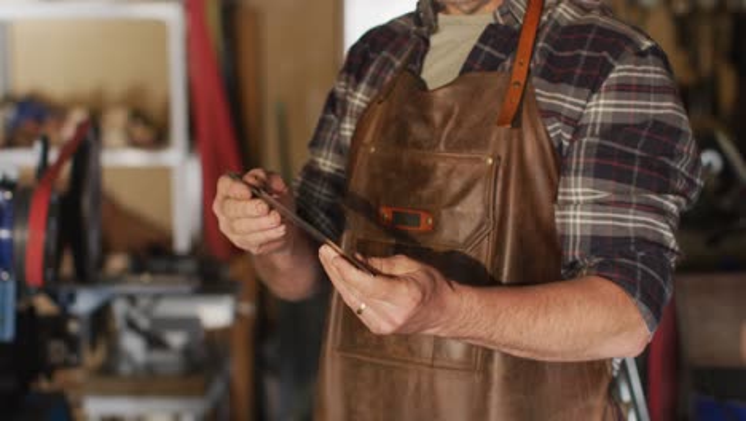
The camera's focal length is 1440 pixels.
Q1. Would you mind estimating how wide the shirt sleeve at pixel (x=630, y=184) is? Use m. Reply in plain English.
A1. Side to side, the width of the shirt sleeve at pixel (x=630, y=184) is about 0.17m.

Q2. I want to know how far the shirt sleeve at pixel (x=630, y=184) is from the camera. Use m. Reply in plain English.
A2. The shirt sleeve at pixel (x=630, y=184) sits 1.80m from the camera.

